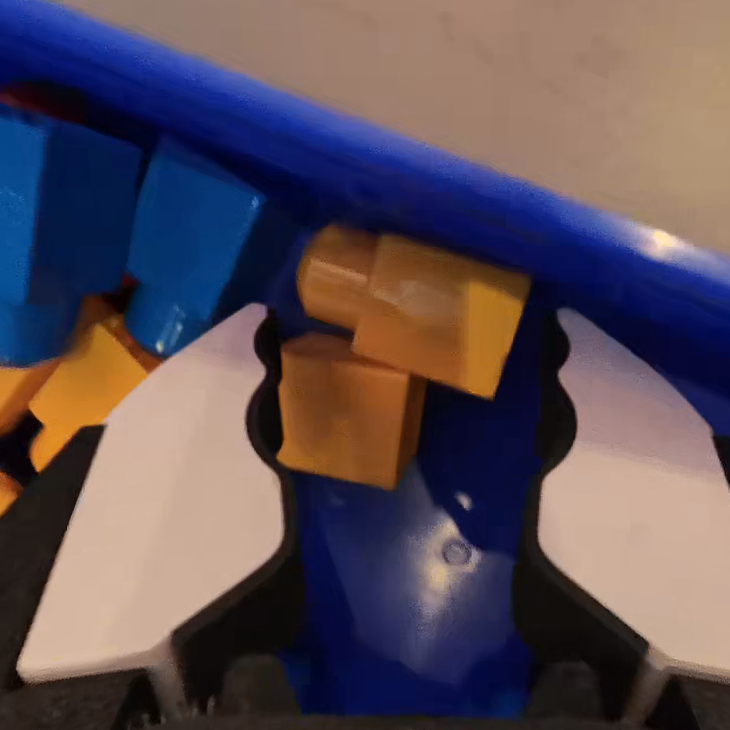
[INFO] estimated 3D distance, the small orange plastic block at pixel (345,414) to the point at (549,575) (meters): 0.092
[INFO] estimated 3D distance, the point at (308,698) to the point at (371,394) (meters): 0.124
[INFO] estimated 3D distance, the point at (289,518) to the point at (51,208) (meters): 0.097
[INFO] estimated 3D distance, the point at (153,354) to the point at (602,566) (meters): 0.138
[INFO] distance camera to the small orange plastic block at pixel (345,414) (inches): 6.1
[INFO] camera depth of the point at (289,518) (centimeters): 7.8
